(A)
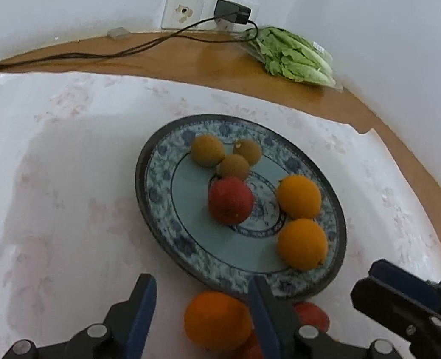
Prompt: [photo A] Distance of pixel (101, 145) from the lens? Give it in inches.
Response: 7.7 inches.

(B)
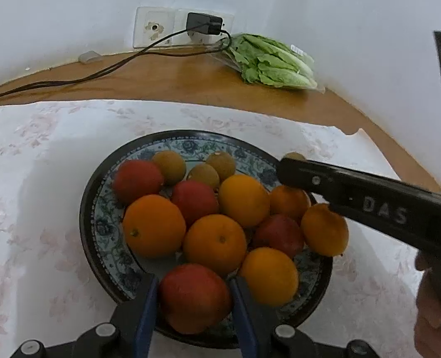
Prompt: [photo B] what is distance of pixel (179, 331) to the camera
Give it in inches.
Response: 4.0 inches.

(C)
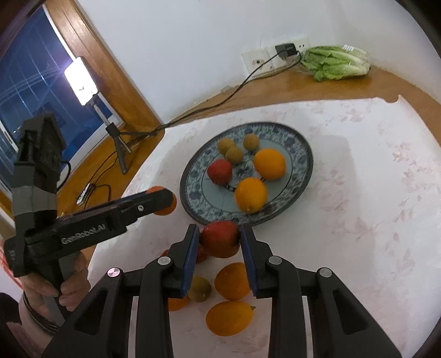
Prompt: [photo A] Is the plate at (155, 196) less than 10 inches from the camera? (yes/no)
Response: Yes.

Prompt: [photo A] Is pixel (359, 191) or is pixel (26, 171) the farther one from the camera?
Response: Pixel (359, 191).

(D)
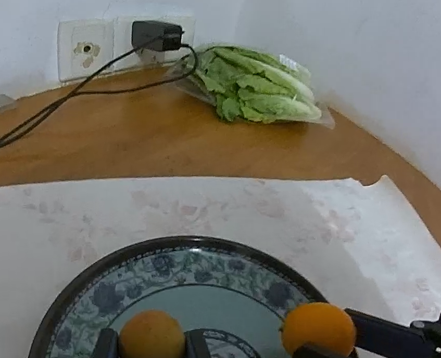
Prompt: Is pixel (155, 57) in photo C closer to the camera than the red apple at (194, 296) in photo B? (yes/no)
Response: No.

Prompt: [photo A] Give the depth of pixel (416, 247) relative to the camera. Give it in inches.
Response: 10.2 inches.

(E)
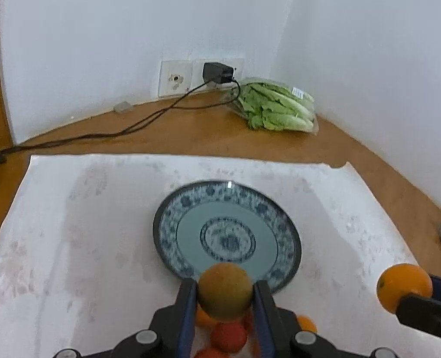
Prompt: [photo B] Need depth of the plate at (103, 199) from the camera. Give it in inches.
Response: 6.0 inches.

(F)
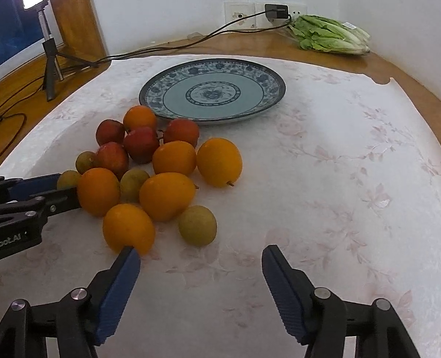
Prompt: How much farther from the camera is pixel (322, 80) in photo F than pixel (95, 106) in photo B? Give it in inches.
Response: 1.6 inches.

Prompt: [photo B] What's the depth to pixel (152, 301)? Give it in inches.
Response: 3.6 inches.

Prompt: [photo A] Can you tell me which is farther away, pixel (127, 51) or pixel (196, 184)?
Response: Pixel (127, 51).

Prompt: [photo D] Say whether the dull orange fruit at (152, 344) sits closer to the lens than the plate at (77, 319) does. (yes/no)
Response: Yes.

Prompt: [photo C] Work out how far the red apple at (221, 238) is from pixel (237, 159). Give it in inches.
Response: 5.2 inches.

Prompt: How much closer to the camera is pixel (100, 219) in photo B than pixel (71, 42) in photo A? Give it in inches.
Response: 7.6 inches.

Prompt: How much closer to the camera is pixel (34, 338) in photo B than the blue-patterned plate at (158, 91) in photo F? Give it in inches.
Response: 7.3 inches.

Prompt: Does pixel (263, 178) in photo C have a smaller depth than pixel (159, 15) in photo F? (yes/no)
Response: Yes.

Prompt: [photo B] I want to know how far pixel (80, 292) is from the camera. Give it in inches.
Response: 4.5 inches.

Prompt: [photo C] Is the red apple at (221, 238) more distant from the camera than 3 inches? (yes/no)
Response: Yes.

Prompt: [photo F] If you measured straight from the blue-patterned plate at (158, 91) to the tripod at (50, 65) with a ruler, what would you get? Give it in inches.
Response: 13.5 inches.

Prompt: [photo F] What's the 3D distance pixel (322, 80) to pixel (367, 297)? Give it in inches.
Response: 11.6 inches.

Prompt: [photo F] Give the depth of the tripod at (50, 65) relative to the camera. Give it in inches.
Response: 13.9 inches.

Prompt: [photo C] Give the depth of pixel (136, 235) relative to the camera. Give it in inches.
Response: 9.3 inches.

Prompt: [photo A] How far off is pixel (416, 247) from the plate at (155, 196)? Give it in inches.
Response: 12.5 inches.

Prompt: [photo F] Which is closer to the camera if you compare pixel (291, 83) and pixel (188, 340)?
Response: Pixel (188, 340).

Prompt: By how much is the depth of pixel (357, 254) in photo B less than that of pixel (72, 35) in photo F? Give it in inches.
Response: 7.4 inches.

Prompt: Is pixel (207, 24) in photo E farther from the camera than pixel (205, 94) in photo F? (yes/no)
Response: Yes.

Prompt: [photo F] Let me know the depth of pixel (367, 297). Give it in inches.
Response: 4.3 inches.

